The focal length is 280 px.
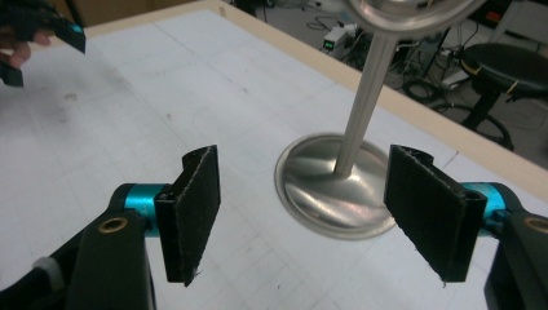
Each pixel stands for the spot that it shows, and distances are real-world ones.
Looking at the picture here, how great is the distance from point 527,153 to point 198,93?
4.982 ft

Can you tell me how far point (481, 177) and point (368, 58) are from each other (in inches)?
8.87

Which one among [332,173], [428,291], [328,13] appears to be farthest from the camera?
[328,13]

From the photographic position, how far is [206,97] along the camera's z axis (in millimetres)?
416

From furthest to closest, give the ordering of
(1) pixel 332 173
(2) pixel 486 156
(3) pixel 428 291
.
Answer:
(2) pixel 486 156 > (1) pixel 332 173 > (3) pixel 428 291

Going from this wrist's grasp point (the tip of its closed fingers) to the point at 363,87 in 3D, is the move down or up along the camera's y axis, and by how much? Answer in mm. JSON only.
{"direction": "up", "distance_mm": 61}

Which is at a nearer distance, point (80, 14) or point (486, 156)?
point (486, 156)

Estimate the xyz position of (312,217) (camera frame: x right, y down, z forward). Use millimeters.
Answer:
(38, 62, 276)

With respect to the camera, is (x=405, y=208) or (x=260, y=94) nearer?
(x=405, y=208)

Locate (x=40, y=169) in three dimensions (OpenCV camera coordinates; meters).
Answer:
(-0.263, 0.017, 0.315)

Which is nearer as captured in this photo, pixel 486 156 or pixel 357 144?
pixel 357 144

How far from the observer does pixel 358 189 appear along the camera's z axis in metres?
0.297

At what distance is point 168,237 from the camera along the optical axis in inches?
2.62

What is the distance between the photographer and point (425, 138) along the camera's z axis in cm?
36.5

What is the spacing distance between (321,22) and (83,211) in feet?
7.518

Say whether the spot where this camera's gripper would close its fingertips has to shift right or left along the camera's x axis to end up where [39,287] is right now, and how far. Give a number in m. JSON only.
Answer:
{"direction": "left", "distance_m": 0.056}

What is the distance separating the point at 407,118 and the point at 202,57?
35.2cm

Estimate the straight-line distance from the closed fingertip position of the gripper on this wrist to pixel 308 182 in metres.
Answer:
0.197

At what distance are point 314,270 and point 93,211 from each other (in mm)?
225

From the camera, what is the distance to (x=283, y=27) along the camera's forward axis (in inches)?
83.95

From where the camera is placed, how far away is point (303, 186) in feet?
0.991

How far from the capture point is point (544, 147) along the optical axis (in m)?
1.287

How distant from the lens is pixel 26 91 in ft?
1.356

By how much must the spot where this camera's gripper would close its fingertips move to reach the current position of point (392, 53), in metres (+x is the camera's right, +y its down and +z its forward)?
(0.077, -0.080, 0.091)

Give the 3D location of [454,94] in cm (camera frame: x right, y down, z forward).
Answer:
(98.9, -32.7, 152.7)

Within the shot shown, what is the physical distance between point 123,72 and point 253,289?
0.400 metres

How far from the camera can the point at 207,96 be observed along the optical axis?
0.417 m
